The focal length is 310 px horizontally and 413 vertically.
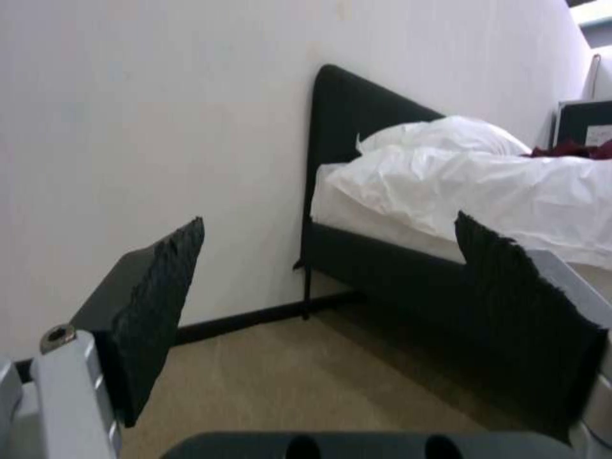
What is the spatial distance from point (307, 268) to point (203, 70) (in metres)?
0.706

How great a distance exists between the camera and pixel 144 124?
91.5cm

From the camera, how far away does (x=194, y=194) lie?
1.032 m

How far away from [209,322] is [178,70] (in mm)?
643

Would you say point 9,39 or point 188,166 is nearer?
point 9,39

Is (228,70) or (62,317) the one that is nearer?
(62,317)

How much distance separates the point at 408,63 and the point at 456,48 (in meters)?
0.527

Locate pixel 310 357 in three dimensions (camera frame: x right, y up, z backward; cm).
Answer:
(1.2, -33.2, -106.7)

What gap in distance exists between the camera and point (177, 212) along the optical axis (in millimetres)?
1005

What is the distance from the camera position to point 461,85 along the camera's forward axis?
80.89 inches

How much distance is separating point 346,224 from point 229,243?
0.430m

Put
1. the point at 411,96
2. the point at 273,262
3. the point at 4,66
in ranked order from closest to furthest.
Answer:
the point at 4,66 → the point at 273,262 → the point at 411,96

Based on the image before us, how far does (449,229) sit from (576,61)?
174.21 inches

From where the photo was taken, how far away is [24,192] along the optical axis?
76.2cm

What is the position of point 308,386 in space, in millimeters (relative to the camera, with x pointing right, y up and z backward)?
(3, -353, -927)

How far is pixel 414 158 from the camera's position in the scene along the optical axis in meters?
0.980

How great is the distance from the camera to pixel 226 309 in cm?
115.6

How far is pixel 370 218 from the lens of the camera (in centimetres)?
103.5

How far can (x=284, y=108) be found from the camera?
121.8 centimetres

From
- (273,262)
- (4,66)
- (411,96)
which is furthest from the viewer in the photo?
(411,96)

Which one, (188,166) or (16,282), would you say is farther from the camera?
(188,166)

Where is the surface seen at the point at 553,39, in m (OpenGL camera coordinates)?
(2.506, 1.453, -3.147)

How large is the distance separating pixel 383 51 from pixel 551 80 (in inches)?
110.80
